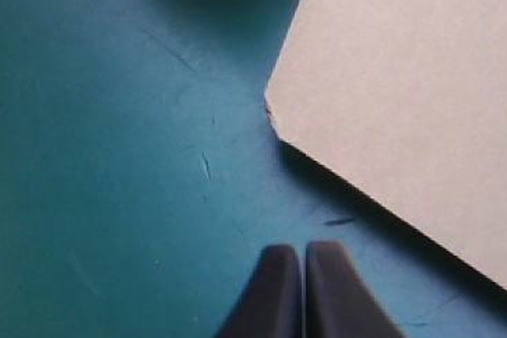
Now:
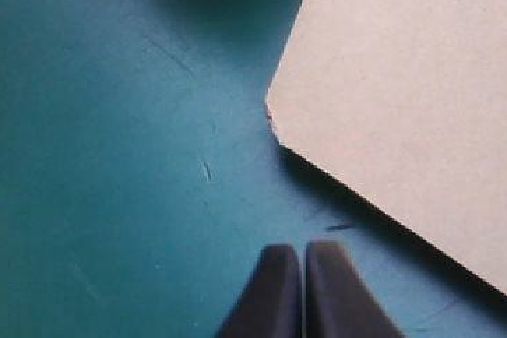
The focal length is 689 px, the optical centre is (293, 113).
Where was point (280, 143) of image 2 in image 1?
[279, 137]
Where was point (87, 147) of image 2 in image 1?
[85, 141]
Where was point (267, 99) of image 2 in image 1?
[266, 94]
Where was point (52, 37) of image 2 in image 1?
[50, 31]
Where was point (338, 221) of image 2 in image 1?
[337, 215]
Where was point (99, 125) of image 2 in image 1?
[98, 119]
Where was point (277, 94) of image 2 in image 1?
[276, 88]
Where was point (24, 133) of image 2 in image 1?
[22, 128]
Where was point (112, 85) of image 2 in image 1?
[110, 80]
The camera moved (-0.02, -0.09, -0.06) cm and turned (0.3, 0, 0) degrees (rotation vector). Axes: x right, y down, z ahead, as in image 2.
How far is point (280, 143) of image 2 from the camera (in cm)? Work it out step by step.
Same point in image 1: (279, 137)
Lens distortion: small
With the camera's turn undone = (279, 137) rotated by (-0.3, 0, 0) degrees = (279, 141)
Shift in y = 141 - 143 = -2 px, too small to triangulate
Estimated depth: about 24.3 cm
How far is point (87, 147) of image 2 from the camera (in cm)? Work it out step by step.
Same point in image 1: (85, 141)
Lens distortion: small
With the camera's turn undone = (85, 141) rotated by (-0.3, 0, 0) degrees = (85, 145)
Shift in x = 85 - 87 = -2 px, too small to triangulate
Estimated depth: about 24.8 cm
